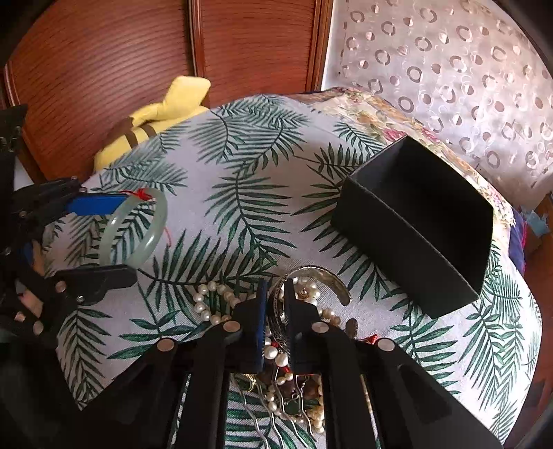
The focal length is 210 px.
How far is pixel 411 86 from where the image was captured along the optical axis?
120.3cm

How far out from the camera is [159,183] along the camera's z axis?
0.679 feet

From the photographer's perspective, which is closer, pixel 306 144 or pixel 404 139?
pixel 404 139

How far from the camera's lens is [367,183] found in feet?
0.556

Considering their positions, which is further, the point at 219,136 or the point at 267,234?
the point at 219,136

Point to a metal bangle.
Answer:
(316,282)

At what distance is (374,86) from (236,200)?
81.36 inches

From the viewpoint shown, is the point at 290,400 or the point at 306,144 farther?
the point at 306,144

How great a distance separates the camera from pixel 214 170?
21.6 cm

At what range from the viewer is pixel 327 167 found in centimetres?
22.2

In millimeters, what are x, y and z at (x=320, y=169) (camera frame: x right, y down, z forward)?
(48, -68, 220)

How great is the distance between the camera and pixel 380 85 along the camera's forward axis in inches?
55.71

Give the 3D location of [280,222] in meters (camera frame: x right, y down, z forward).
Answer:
(0.004, -0.009, 0.180)

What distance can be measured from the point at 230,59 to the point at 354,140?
76.0 centimetres

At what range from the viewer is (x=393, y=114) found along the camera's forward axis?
96.5 centimetres

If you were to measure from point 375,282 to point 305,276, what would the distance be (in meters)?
0.058

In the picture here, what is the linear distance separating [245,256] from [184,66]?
823mm

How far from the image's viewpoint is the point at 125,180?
213 millimetres
